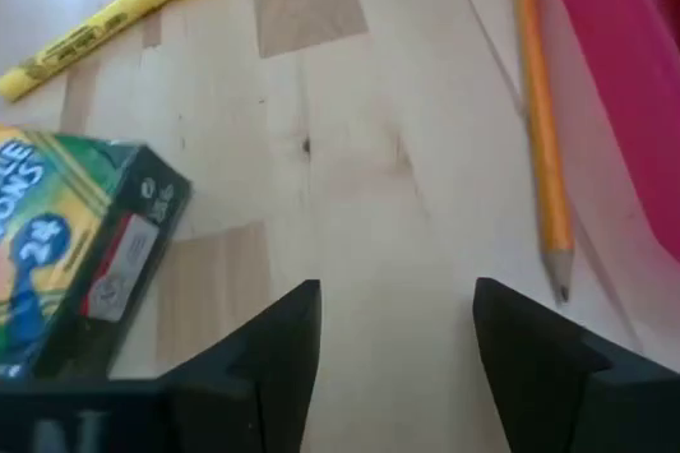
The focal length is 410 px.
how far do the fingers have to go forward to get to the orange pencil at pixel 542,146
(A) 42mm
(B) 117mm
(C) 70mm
A
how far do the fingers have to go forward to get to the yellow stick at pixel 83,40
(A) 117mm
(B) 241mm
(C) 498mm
A
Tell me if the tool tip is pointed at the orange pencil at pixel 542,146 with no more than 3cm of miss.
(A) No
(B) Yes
A
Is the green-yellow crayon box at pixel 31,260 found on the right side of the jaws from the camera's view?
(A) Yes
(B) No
B
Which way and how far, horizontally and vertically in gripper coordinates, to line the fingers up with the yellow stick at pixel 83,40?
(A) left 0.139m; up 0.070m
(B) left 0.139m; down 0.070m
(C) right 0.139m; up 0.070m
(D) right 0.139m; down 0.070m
A
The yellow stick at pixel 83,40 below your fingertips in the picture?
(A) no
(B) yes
A
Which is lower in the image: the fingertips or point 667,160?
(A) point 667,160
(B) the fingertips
B
